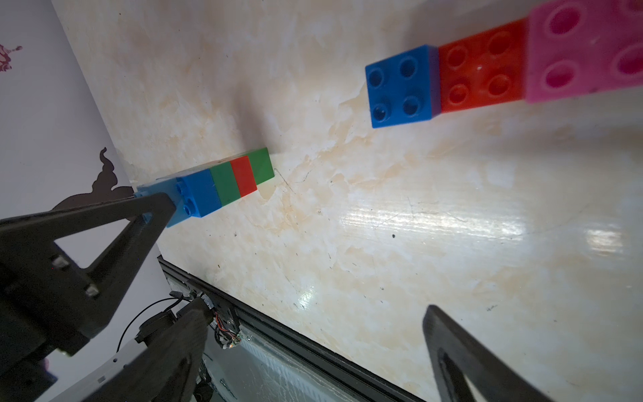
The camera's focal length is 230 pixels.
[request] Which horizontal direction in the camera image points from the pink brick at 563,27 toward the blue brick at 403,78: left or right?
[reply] left
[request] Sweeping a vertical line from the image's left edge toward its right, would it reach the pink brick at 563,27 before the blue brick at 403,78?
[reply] no
